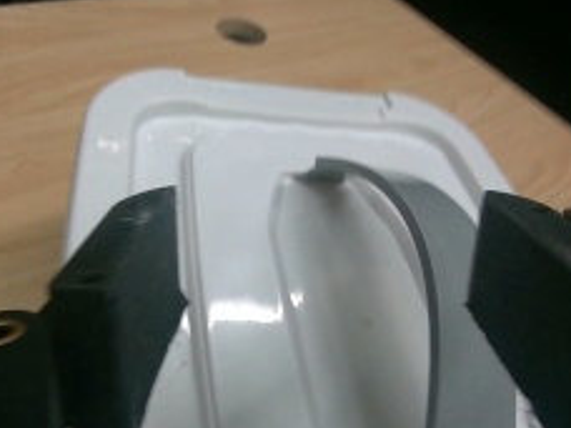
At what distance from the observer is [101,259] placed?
0.074 metres

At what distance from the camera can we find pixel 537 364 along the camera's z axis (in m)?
0.081

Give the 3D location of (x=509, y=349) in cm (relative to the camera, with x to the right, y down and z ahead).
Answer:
(3.6, 2.2, 8.8)

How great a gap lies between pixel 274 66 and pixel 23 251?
10.90 inches

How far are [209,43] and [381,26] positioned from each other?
205 mm

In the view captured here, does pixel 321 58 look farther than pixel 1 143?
Yes

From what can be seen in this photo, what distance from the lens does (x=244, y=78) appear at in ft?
1.516

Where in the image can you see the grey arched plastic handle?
(449, 326)

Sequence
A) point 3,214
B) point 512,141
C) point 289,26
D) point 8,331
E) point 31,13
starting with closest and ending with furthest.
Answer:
1. point 8,331
2. point 3,214
3. point 31,13
4. point 512,141
5. point 289,26

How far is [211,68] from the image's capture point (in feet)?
1.511

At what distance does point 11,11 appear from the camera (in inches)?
17.71

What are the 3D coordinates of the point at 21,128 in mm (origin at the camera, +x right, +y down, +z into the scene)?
(-178, -57, 362)

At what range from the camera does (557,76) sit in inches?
28.87

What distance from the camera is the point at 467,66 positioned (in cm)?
57.0

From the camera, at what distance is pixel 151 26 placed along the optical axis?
485 mm

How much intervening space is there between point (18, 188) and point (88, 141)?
0.567 ft

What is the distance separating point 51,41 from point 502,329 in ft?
1.448

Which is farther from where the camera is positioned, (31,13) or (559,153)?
(559,153)
